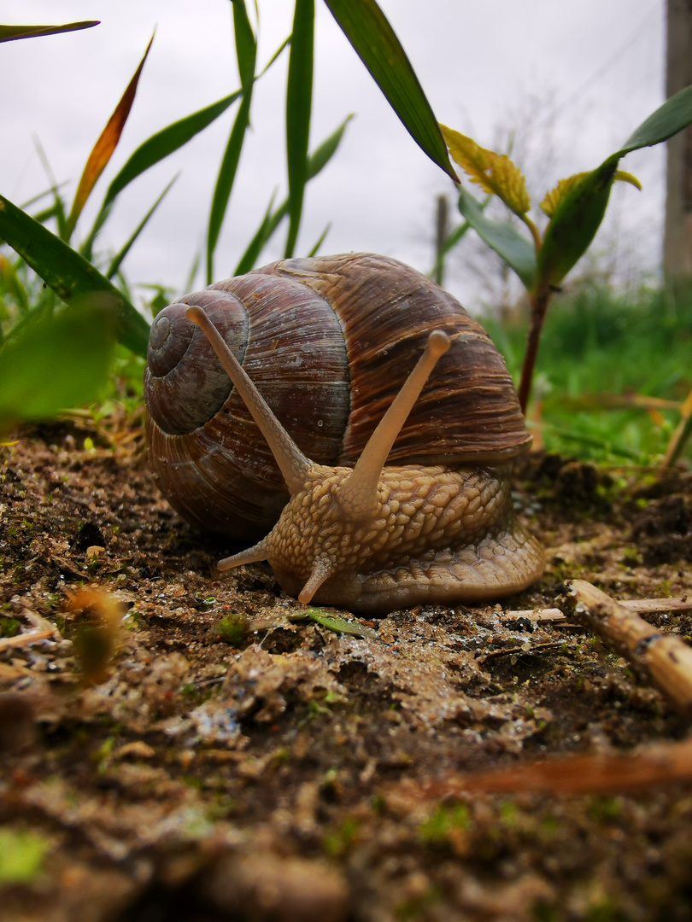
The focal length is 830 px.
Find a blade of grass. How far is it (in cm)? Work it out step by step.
Position in the image: (105, 148)
Edges: (67, 238), (153, 37)
Span in the image = sqrt((153 - 67)**2 + (238 - 37)**2) = 219 px
Real span ~ 2.8 cm
Depth = focal length * real span / span in the image = 830 * 2.8 / 219 = 10.6 cm
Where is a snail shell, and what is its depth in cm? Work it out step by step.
Position in the image: (316, 383)
Edges: (148, 414), (496, 350)
Span in the image = sqrt((496 - 148)**2 + (414 - 350)**2) = 354 px
Real span ~ 4.0 cm
Depth = focal length * real span / span in the image = 830 * 4.0 / 354 = 9.4 cm
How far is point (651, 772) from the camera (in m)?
0.05
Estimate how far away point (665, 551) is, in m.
0.11
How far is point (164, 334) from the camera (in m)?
0.09
